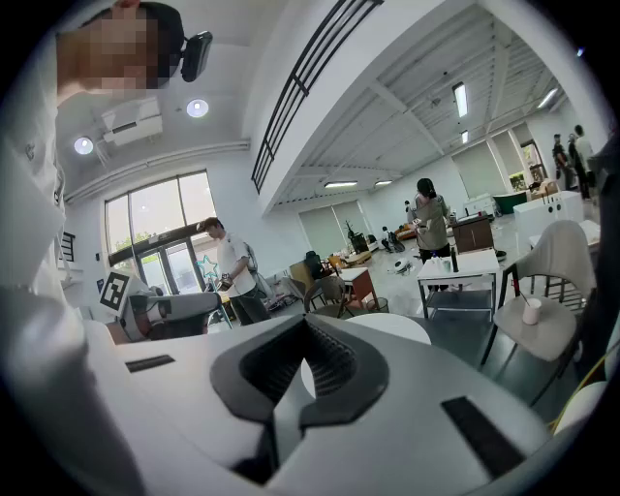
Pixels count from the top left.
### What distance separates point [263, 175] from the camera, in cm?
Maybe 357 cm.

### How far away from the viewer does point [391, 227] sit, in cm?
I'd say 524 cm.

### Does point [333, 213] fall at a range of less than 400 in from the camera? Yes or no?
yes

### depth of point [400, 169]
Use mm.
I'd say 4487 mm.

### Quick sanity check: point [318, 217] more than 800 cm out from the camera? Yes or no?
no

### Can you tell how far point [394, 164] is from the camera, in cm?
About 395 cm from the camera.

